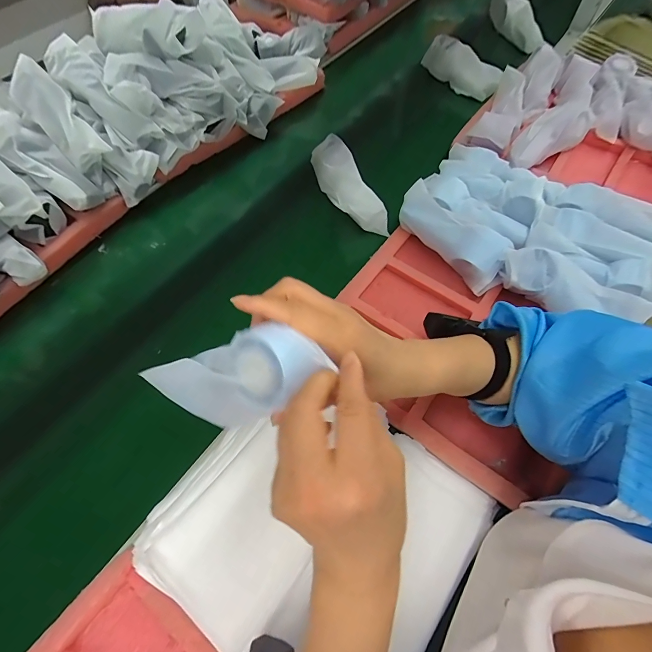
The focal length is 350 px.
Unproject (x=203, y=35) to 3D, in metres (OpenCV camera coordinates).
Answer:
(-0.203, -0.481, 0.576)

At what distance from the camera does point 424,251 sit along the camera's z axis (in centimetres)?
51.6

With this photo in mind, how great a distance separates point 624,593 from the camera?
17.7 centimetres

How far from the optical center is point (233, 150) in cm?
67.9

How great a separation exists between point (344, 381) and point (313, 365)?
0.078 feet

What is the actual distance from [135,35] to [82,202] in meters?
0.279

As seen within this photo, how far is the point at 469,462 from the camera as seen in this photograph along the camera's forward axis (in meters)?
0.373

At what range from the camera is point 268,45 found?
70.0 cm

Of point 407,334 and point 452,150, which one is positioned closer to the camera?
point 407,334

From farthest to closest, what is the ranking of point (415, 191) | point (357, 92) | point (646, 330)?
1. point (357, 92)
2. point (415, 191)
3. point (646, 330)

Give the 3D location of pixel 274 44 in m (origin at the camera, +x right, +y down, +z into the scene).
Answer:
(-0.105, -0.569, 0.703)

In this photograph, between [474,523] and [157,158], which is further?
[157,158]

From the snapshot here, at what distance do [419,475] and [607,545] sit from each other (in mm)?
205

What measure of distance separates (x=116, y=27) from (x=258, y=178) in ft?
1.065

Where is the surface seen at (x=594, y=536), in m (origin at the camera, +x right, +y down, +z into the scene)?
(0.156, 0.123, 0.202)

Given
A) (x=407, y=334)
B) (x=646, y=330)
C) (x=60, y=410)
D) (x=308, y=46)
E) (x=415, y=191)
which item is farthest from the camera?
(x=308, y=46)

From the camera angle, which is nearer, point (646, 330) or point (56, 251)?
point (646, 330)

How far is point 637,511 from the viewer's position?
0.186 metres

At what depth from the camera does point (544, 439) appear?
31.3cm

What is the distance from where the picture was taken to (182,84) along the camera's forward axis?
560mm

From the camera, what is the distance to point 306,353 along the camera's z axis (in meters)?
0.223

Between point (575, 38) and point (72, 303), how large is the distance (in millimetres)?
1308

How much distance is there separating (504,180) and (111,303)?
0.724 metres
